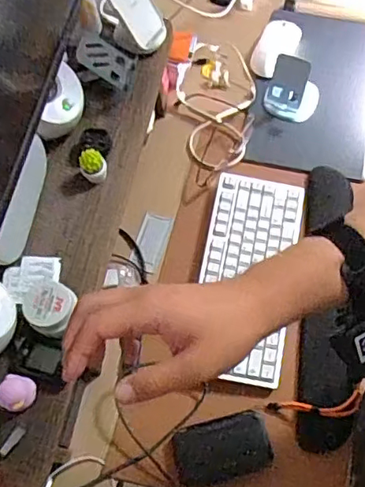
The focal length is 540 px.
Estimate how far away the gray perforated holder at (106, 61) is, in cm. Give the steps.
Opposite edges: (77, 44), (131, 79)
Real size ≈ 9.2 cm
Size in pixels = √((131 − 77)² + (79 − 44)²) = 64 px
Distance from the camera = focal length × real size ÷ size in pixels = 540 × 9.2 ÷ 64 = 77.6 cm
